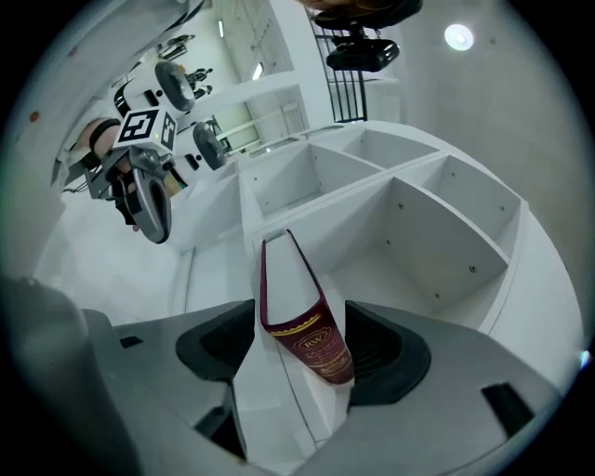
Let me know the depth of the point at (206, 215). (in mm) 578 mm
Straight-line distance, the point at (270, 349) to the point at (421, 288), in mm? 385 mm
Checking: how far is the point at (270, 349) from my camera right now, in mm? 121 mm
